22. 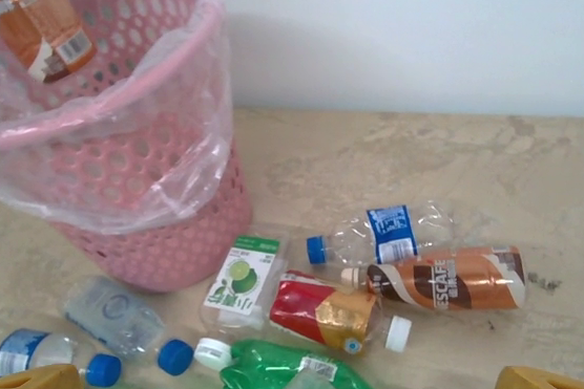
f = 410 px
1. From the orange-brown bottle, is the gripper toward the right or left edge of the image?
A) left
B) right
A) left
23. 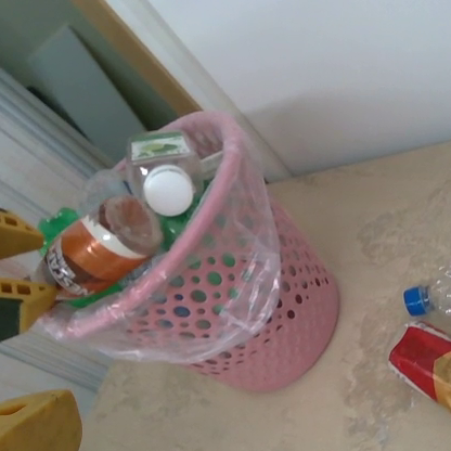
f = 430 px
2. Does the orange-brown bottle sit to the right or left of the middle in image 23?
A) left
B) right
A) left
